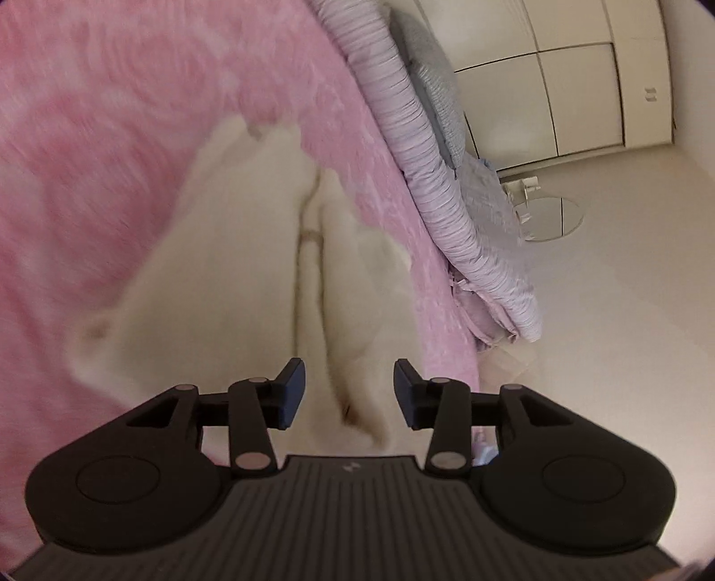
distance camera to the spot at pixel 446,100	72.1 cm
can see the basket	no
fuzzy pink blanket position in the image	90,157
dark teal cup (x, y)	not in frame
